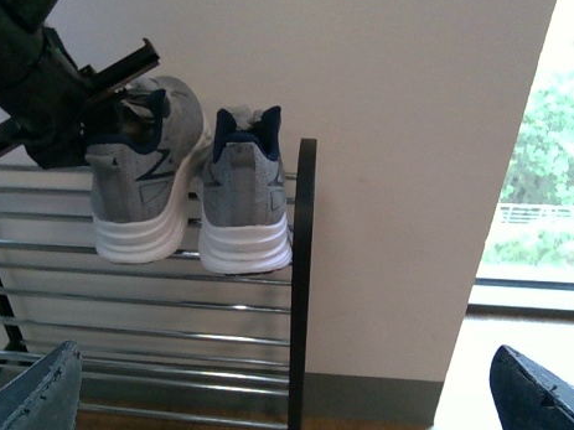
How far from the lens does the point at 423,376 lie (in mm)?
830

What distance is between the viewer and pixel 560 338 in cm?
115.2

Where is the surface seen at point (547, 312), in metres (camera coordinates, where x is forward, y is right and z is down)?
(1.240, 0.634, 0.241)

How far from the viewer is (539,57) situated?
56.0 cm

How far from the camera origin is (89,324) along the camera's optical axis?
0.786m

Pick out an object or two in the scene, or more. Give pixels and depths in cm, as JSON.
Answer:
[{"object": "white wall", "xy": [406, 131], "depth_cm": 60.6}]

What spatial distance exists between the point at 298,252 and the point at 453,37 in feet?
0.981

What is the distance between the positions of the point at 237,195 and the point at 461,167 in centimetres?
35.4

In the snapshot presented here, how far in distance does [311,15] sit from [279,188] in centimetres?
23.6

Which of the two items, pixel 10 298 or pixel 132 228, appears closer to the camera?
pixel 132 228

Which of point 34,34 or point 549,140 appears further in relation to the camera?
point 549,140

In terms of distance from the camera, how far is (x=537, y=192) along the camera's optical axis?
3.876 feet

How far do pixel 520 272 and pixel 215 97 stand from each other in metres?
1.021

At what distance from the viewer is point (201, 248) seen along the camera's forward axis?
0.422 meters

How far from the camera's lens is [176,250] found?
0.457 metres

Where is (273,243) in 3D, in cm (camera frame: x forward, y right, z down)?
(40.9, -1.2, 2.4)

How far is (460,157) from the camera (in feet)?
2.042

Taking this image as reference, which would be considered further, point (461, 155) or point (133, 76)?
point (461, 155)
